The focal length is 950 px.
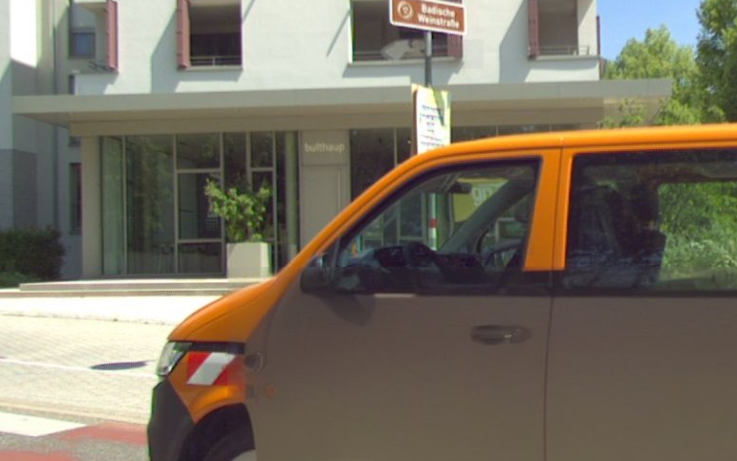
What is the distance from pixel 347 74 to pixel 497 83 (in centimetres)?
368

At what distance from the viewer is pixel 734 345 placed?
3.24 metres

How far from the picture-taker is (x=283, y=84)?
78.5 ft

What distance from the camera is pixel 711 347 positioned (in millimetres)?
3280

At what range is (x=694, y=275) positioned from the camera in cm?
350

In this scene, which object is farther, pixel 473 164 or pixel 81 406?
pixel 81 406

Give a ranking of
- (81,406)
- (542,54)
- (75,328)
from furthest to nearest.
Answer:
(542,54), (75,328), (81,406)

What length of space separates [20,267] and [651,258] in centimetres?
2636

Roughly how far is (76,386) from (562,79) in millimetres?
15572

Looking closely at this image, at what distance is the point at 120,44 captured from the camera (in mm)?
24765

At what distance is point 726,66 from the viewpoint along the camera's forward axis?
116ft

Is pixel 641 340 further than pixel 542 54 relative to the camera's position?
No

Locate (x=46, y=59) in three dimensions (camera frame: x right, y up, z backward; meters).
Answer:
(-10.55, 5.53, -33.82)

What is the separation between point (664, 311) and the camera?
3.36 meters

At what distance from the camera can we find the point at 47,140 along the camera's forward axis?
111ft

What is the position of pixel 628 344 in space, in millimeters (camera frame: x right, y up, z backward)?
(952, -406, -3380)

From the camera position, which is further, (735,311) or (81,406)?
(81,406)

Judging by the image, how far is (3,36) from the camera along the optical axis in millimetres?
32542

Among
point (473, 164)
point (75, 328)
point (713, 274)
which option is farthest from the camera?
point (75, 328)

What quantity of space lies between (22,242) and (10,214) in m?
4.98

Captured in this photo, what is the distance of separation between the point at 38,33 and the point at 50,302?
1558 cm

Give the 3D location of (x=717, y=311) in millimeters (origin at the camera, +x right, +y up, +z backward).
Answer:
(1258, -281, -3288)

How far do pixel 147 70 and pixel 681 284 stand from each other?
73.9 ft
